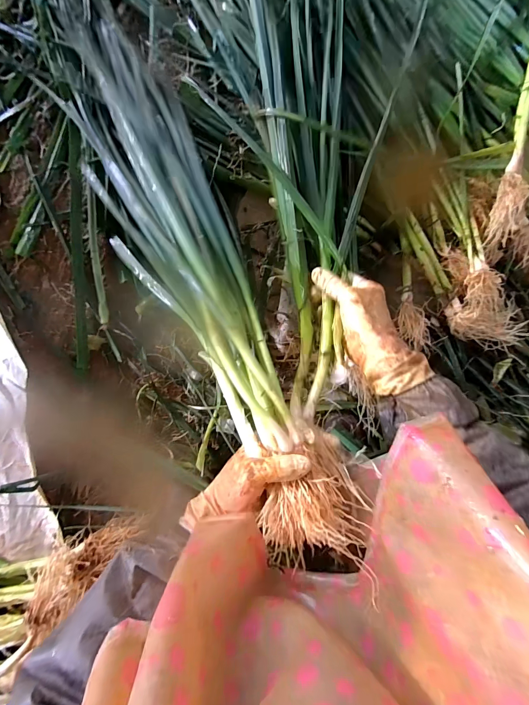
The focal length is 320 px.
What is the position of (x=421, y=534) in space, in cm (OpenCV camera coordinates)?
(10.1, 11.7, 21.1)

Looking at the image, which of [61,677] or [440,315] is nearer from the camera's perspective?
[61,677]

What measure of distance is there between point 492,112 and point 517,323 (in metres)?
0.31

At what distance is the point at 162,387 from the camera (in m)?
0.48

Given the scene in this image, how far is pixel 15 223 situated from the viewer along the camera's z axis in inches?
17.97

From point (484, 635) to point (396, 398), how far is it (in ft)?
0.63

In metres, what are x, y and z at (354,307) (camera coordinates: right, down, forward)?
(0.097, -0.050, 0.351)

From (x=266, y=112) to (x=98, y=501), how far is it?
0.59m

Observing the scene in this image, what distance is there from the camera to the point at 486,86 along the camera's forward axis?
45.8cm

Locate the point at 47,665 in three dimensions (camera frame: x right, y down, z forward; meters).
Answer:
(-0.163, 0.234, 0.246)

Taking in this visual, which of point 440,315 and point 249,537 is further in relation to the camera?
point 440,315

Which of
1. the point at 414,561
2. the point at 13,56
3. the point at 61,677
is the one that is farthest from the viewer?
the point at 13,56

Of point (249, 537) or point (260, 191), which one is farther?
point (260, 191)

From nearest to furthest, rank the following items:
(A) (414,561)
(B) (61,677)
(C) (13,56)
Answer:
(A) (414,561) → (B) (61,677) → (C) (13,56)

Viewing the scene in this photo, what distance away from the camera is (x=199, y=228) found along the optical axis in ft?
1.20

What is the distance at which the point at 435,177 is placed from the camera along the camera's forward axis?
0.47m

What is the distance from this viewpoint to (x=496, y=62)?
1.483 feet

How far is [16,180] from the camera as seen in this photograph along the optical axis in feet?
1.50

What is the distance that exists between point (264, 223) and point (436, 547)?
1.419ft

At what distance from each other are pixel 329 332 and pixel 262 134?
282 millimetres

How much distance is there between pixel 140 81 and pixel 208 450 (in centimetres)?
52.9

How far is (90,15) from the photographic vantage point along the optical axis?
0.44 m

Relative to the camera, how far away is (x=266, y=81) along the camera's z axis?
0.40 m
